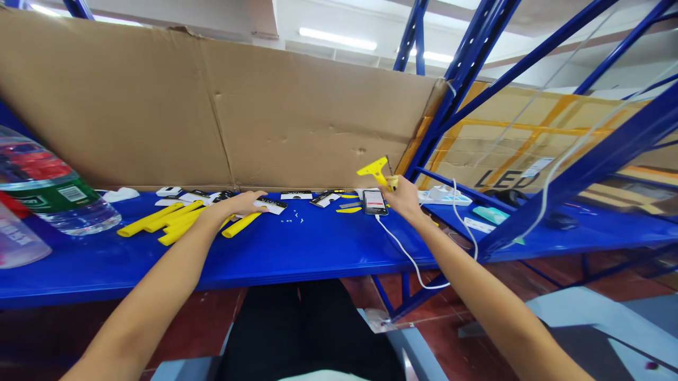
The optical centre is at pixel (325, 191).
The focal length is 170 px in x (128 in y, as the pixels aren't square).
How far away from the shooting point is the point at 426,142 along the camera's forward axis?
589mm

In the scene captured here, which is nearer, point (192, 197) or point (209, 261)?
point (209, 261)

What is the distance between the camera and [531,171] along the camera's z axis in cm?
82.0

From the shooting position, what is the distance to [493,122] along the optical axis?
0.58 meters

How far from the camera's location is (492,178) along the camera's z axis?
0.82m

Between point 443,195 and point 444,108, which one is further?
point 443,195

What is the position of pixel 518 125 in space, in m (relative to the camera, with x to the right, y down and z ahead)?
(0.716, -0.324, 0.620)

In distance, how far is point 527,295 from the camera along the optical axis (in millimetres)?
1229

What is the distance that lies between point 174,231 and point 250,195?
199mm

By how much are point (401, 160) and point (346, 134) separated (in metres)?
0.27

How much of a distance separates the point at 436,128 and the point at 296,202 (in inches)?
22.57

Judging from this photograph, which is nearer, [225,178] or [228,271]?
[228,271]

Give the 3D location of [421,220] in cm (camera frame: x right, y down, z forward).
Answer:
(20.4, 8.3, 35.6)

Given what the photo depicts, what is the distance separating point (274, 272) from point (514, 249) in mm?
693

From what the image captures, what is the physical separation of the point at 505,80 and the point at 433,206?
1.714 feet

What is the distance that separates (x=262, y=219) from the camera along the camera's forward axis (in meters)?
0.48

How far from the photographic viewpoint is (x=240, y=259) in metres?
0.39

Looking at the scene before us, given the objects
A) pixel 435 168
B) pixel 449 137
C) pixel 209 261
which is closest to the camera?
pixel 209 261

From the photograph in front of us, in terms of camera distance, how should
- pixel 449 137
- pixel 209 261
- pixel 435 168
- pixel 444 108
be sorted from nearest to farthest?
pixel 209 261, pixel 444 108, pixel 449 137, pixel 435 168

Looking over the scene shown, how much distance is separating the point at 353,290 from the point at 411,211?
1.04 meters

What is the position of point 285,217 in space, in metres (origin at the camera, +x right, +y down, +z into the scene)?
(-0.119, 0.105, 0.503)

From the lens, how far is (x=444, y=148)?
2.082ft

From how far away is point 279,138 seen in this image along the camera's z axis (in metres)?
0.52
